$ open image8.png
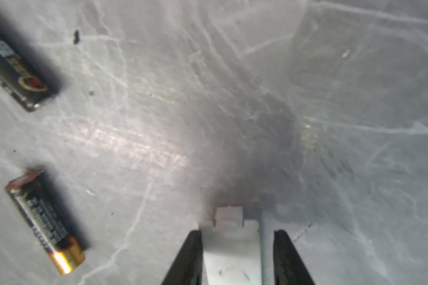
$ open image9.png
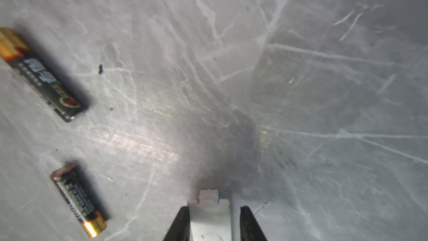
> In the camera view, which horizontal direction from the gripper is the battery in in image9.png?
left
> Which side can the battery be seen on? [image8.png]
left
